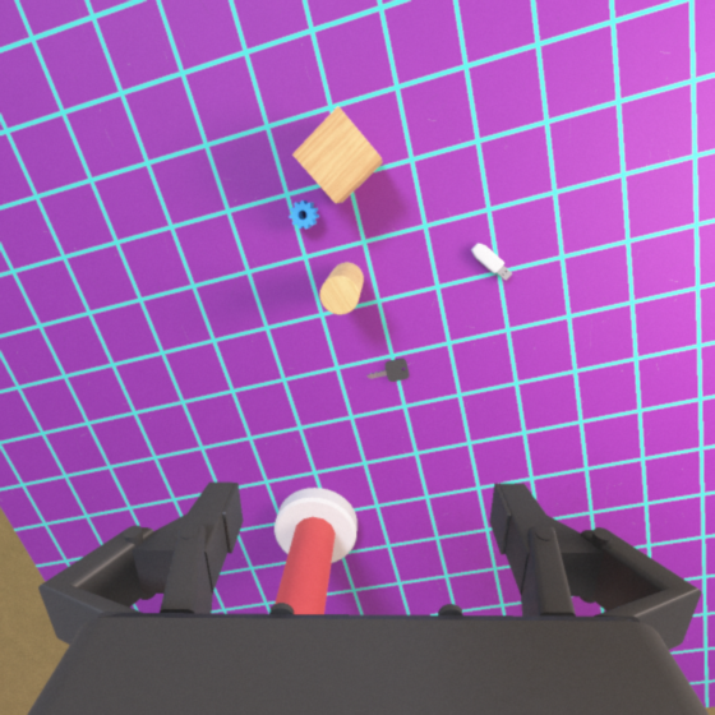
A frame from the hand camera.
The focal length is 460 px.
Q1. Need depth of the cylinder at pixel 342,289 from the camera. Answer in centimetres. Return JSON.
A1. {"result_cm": 35.6}

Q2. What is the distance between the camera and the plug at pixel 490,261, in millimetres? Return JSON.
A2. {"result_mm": 406}

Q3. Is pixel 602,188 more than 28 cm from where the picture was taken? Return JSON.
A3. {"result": true}

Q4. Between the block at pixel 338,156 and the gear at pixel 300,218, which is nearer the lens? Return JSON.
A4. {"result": "block"}

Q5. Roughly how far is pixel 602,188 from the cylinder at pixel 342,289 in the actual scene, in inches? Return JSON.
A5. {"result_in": 9.4}

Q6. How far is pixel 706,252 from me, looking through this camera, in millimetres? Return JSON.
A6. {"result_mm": 402}

